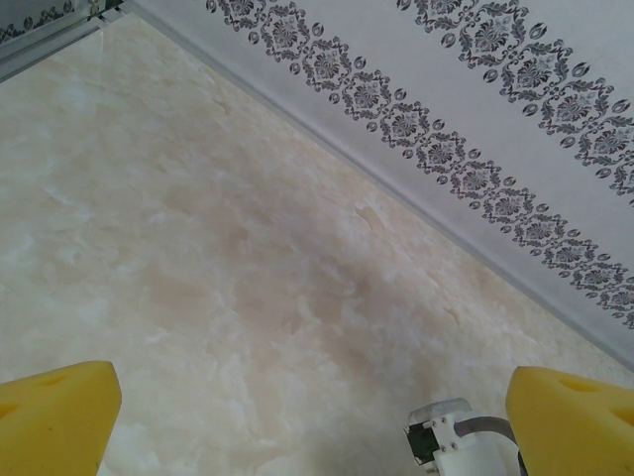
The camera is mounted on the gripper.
> Is the point at (469, 159) more than 60 cm from where the picture was taken?
No.
> Quick check: how far is the point at (458, 388) from the point at (392, 234)? No need to be exact.
Roughly 19 cm.
> What's the depth of the point at (229, 391) in this frame? No need to be exact.
Approximately 31 cm.
> Of the point at (458, 388) and the point at (392, 234), is the latter farther from the camera?
Yes.
